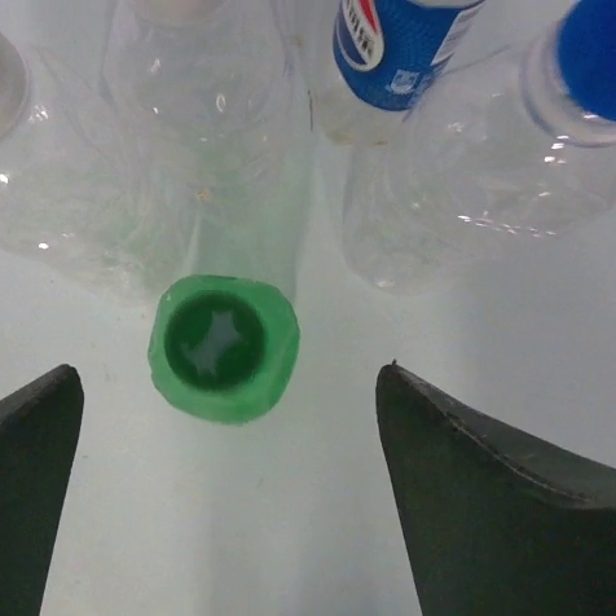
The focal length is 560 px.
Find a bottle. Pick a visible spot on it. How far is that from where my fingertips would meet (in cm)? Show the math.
Where the fingertips would meet: at (227, 378), depth ≈ 14.9 cm
Bottle: at (509, 162), depth ≈ 14.6 cm
Ahead = object depth - fingertip depth = 14.6 - 14.9 = -0.3 cm
Right of the fingertips ≈ 7.5 cm
Down from the fingertips ≈ -5.7 cm
Distance = sqrt(ahead^2 + right^2 + down^2) = sqrt((-0.3)^2 + 7.5^2 + (-5.7)^2) = 9.4 cm
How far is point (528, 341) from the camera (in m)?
0.309
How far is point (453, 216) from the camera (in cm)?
17.4
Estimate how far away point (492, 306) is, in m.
0.312
